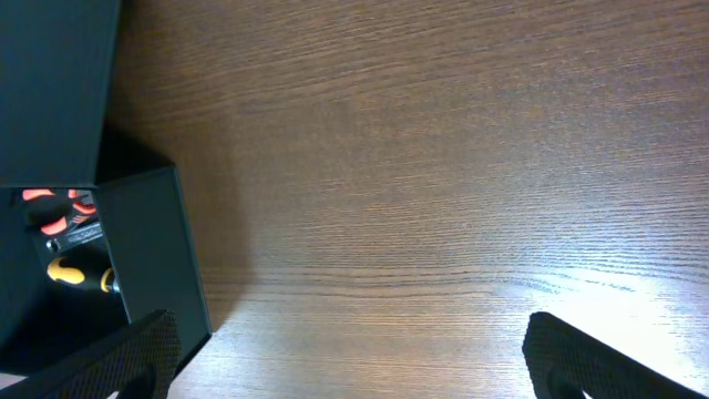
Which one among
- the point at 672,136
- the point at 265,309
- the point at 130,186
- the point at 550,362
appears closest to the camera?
the point at 550,362

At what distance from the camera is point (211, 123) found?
0.29m

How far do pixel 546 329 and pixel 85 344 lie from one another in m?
0.44

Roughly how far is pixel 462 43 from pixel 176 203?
10.41 inches

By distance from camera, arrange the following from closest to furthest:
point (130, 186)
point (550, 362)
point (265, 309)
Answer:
1. point (550, 362)
2. point (130, 186)
3. point (265, 309)

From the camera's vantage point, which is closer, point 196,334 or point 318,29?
point 318,29

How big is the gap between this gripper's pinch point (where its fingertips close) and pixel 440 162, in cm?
19.1

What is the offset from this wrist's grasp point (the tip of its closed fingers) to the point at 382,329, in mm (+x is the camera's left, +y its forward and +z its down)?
(-28, 223, 82)

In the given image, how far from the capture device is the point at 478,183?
26.2 cm

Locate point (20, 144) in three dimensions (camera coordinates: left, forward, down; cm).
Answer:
(23.6, 25.4, -3.8)

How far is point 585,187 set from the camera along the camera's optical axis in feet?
0.81

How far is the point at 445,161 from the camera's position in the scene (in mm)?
262

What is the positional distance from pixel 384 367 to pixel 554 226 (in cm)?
19.2

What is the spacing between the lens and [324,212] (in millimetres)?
297

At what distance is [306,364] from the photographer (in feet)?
1.15

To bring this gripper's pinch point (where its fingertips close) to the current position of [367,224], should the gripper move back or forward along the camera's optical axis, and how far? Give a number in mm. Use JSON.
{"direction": "forward", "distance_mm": 196}

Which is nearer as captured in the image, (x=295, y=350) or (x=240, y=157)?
(x=240, y=157)

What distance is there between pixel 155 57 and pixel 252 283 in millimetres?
210

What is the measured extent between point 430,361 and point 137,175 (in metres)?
0.29

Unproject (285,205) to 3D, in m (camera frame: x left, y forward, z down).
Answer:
(0.055, 0.303, 0.006)

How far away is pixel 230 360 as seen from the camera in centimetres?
37.3

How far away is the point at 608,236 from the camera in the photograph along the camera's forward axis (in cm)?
25.2

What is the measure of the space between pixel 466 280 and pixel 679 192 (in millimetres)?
152

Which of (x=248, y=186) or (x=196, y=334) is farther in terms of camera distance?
(x=196, y=334)

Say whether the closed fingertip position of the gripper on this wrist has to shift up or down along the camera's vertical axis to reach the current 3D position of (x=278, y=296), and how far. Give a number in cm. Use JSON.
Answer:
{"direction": "down", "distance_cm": 5.6}

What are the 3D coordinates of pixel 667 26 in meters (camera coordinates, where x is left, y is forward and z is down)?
(-0.187, 0.211, -0.102)

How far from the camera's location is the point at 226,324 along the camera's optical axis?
358 mm
